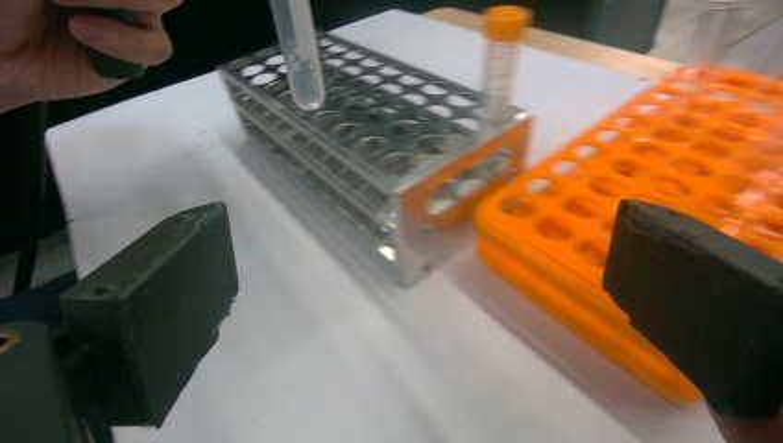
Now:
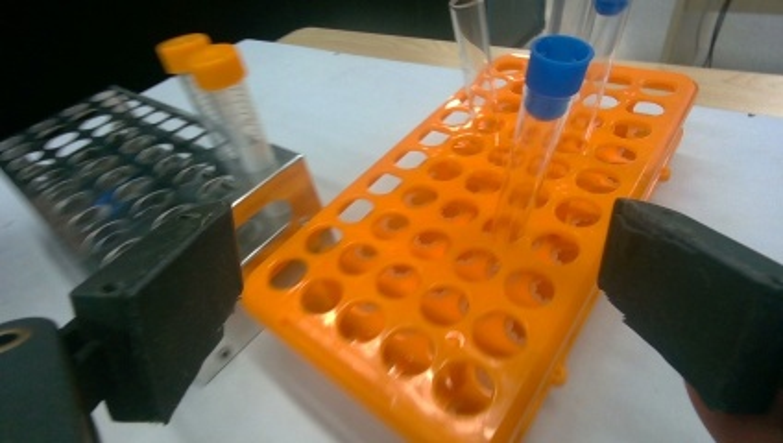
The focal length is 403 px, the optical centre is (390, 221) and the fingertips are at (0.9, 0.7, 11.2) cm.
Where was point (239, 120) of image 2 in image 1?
[492, 74]
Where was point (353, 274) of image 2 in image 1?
[580, 216]
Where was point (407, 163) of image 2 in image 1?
[607, 138]
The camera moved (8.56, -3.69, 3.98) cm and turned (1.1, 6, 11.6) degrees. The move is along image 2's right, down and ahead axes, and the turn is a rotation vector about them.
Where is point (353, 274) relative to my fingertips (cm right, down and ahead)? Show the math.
In image 1: (580, 216)
Lens distortion: small
Corrected for the turn = (580, 216) rotated by (-1.1, -6, -11.6) degrees = (527, 191)
Disparity in x = 527 - 353 = 174 px
Pixels from centre = 527 - 390 = 137 px
Depth = (focal length · move right - pixels from centre · move ahead) / disparity = (403 · 8.56 - 137 · 3.98) / 174 = (3449.68 - 545.26) / 174 = 2904.42 / 174 = 16.7 cm
Right of the camera = (x - centre x) · depth / focal length = (353 - 390) · 16.7 / 403 = -1.5 cm
Down from the camera = (y - centre y) · depth / focal length = (274 - 221) · 16.7 / 403 = 2.2 cm
From the fingertips = (right, down, depth) - fingertips = (-1.5, 2.2, 16.7) - (0.9, 0.7, 11.2) = (-2.4, 1.5, 5.5) cm
Is that point where the fingertips would close? no
